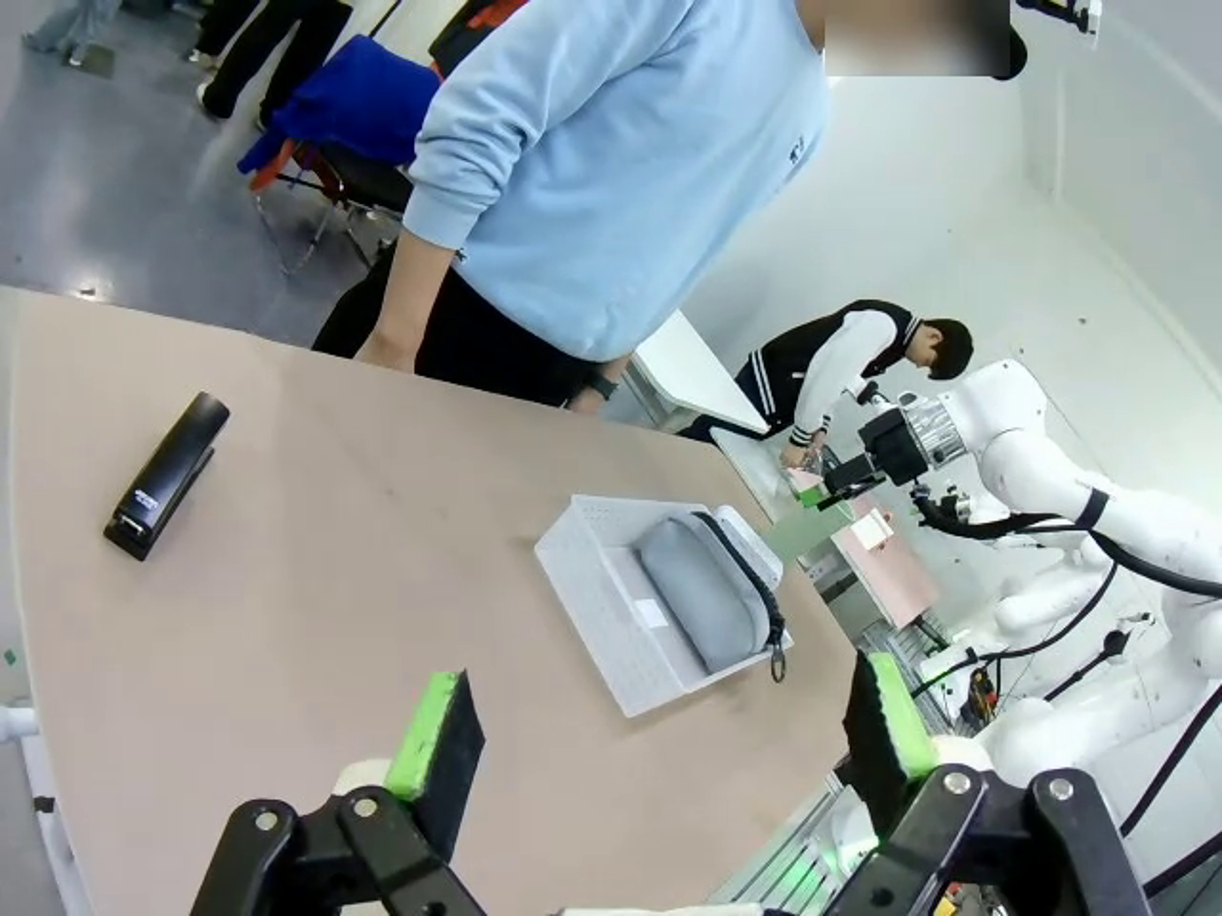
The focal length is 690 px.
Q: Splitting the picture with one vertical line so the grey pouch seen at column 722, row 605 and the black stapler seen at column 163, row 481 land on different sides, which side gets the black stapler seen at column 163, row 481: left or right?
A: left
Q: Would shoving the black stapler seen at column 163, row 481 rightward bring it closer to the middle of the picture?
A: yes
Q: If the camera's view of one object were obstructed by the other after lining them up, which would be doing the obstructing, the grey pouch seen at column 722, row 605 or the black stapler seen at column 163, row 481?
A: the black stapler
